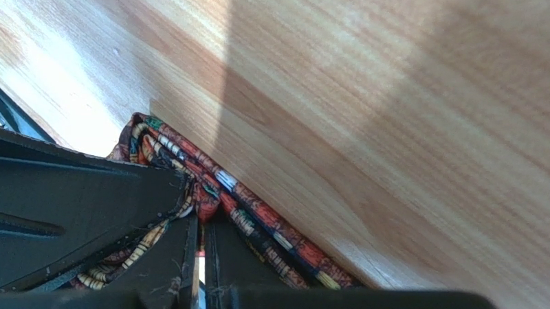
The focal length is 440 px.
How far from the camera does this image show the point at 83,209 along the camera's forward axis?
0.369 ft

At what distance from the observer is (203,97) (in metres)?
0.10

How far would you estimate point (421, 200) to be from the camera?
0.07 m

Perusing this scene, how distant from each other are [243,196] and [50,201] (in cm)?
5.2

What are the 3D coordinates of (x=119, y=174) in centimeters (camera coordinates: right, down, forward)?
(-4.4, 0.5, 12.0)

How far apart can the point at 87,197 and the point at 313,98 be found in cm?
7.4

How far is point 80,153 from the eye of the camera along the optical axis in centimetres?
11.9

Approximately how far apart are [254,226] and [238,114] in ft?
0.13

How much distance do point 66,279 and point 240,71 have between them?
2.81 inches

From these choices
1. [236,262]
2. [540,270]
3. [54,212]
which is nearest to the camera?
[540,270]

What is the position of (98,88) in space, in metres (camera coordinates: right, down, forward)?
(-0.063, -0.024, 0.151)

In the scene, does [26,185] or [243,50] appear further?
[26,185]

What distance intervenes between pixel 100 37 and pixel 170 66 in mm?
31

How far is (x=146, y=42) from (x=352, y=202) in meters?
0.06

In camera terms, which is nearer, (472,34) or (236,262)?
(472,34)

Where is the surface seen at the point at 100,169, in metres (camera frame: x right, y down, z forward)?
(-0.049, 0.004, 0.119)

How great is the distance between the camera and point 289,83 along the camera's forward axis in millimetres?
74

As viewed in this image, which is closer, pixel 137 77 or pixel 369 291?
pixel 369 291

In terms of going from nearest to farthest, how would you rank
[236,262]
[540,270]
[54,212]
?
[540,270], [236,262], [54,212]

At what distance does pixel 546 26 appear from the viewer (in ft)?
0.14

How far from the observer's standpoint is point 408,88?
0.06 meters

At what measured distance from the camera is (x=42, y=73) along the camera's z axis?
196mm

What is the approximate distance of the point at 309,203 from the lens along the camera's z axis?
0.335ft
